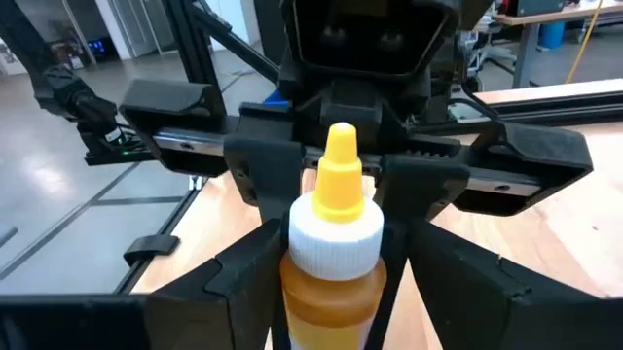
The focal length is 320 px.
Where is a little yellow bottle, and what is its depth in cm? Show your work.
Position in the image: (334, 273)
Edges: (289, 236), (382, 236)
Size in pixels = 382 - 289 = 93 px
Real size ≈ 2.7 cm
Depth = focal length · real size / size in pixels = 320 · 2.7 / 93 = 9.3 cm
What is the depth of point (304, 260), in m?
0.09
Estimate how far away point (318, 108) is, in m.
0.13
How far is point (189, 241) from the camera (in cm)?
37.1
